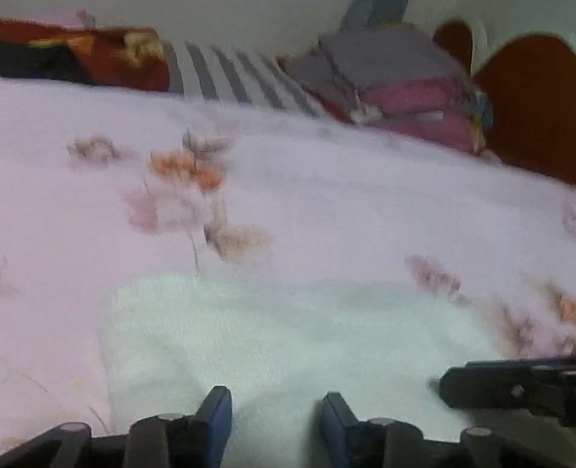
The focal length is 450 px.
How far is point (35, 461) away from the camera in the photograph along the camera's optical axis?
75mm

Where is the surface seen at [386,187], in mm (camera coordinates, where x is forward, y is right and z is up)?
(395, 89, 43)

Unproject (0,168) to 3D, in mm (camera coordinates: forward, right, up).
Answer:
(244, -184, 49)

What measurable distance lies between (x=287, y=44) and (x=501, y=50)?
2.857ft

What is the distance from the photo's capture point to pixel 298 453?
0.150m

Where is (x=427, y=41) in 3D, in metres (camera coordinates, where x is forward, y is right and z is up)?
(1.552, 0.529, 0.756)

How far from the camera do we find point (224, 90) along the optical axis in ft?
4.095

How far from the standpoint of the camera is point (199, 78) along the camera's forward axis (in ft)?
4.219

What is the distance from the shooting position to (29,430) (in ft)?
0.437

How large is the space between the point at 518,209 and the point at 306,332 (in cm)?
40.4

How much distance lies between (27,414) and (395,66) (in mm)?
1497

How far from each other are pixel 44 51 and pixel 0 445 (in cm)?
95.4

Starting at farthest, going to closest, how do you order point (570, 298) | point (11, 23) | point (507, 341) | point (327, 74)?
1. point (327, 74)
2. point (11, 23)
3. point (570, 298)
4. point (507, 341)

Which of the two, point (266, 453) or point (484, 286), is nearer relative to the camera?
point (266, 453)

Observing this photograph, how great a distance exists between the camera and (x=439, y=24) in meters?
1.825

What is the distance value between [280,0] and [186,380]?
5.946ft

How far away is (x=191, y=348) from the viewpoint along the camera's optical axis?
179 millimetres

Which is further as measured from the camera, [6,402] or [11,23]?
[11,23]

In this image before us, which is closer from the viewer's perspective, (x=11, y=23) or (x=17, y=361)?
(x=17, y=361)

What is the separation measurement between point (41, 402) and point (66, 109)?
10.49 inches

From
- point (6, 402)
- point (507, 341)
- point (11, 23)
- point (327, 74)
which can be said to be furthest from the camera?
point (327, 74)

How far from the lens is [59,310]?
7.18 inches

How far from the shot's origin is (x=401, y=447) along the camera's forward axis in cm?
8.8
